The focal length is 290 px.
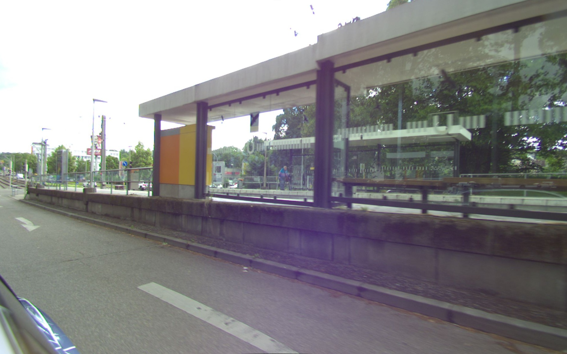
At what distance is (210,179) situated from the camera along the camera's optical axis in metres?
7.72

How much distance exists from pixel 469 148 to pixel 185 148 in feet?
79.2

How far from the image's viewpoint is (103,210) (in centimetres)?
1119

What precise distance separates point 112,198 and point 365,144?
1190 centimetres

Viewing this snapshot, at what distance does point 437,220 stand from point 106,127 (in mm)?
30818

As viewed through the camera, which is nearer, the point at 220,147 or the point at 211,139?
the point at 220,147

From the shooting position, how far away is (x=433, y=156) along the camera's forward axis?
25.4 meters

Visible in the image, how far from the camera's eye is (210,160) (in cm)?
770

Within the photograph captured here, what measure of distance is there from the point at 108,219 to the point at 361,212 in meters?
9.90

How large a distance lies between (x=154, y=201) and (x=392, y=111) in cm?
2190

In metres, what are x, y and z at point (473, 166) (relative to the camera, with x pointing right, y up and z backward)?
(16.10, 0.78, -24.41)

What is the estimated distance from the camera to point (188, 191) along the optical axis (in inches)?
303

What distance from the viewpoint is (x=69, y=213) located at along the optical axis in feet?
42.7

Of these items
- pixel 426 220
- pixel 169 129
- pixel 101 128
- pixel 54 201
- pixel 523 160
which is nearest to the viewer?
pixel 426 220

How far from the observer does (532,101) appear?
16798 mm

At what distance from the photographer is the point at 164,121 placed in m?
9.76

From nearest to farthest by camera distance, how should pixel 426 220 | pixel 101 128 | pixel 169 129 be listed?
pixel 426 220 < pixel 169 129 < pixel 101 128

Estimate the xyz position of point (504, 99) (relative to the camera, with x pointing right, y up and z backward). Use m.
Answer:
(13.48, 4.46, -17.62)

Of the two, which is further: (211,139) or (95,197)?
(95,197)

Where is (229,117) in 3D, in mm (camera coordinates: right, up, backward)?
(-1498, 1720, -8926)

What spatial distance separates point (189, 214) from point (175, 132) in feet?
8.09

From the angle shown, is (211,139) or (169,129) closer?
(211,139)

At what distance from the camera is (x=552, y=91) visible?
16476mm
